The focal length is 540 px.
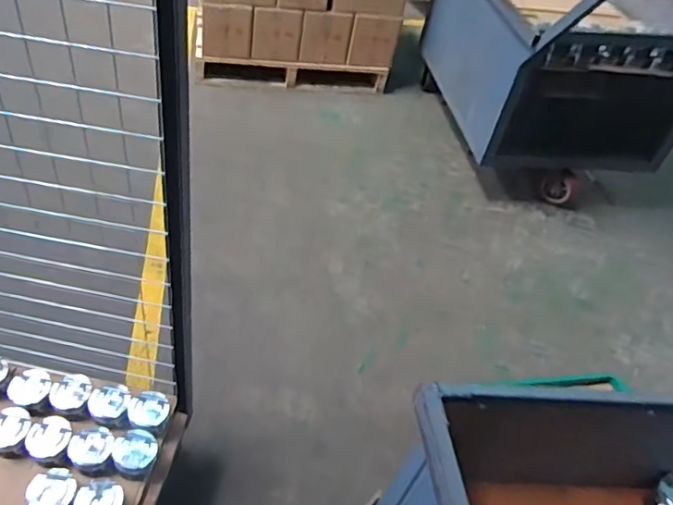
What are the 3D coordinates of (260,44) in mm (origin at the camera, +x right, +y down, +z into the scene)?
(-371, -970, 2625)

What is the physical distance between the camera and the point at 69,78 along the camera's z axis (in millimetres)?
729

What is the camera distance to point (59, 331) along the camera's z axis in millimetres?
1388

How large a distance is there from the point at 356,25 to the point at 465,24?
1.910 feet

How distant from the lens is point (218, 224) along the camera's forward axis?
5.966ft

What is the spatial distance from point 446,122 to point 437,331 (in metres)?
1.28

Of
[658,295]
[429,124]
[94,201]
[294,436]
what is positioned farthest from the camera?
[429,124]

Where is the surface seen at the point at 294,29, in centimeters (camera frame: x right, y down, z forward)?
(-20.8, -102.5, 260.9)

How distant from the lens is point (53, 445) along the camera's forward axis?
957 millimetres

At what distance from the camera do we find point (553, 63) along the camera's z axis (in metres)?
1.92

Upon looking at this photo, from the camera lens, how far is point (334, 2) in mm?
2550

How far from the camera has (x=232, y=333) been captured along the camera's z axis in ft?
5.05

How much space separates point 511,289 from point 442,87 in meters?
1.07

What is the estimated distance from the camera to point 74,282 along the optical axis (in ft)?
4.63

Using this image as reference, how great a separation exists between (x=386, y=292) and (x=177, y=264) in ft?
3.21

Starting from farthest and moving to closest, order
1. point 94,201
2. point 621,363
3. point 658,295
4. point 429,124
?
point 429,124, point 658,295, point 621,363, point 94,201

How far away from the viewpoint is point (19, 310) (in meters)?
1.30

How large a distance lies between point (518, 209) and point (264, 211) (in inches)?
39.37

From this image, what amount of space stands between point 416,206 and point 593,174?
86.2cm

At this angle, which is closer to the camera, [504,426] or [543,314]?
[504,426]

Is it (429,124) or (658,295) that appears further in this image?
(429,124)

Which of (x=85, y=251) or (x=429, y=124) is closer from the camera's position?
(x=85, y=251)

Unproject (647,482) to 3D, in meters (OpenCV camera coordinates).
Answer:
(0.467, 0.351, 0.849)
